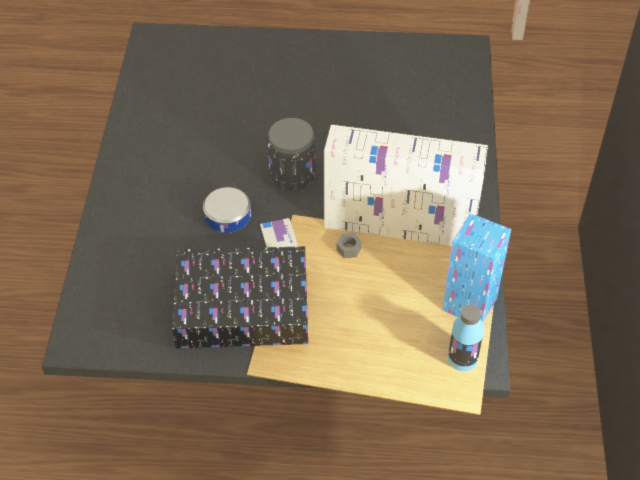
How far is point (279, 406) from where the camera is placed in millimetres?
2412

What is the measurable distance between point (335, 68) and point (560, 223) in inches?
33.71

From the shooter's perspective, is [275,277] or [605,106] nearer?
[275,277]

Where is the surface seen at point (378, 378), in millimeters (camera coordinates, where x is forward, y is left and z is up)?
(1729, -94, -223)

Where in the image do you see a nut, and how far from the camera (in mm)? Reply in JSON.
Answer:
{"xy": [348, 240], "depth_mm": 1898}

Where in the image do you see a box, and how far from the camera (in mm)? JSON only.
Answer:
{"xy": [240, 297], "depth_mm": 1762}

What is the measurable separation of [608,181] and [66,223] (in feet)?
4.414

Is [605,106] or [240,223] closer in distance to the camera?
[240,223]

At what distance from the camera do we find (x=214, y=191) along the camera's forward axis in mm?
1943

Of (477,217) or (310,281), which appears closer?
(477,217)

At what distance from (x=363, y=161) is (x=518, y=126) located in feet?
4.254

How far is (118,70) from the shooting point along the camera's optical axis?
312.3 cm

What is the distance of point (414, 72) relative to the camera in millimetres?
2193

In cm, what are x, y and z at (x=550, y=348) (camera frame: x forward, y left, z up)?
(250.7, -53.8, -25.3)

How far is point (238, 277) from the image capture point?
5.866ft

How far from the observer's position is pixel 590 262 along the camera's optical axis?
8.423 ft

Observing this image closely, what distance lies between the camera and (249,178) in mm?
2010

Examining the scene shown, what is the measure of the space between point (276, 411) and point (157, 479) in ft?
0.985

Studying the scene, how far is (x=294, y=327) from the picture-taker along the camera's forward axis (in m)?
1.732
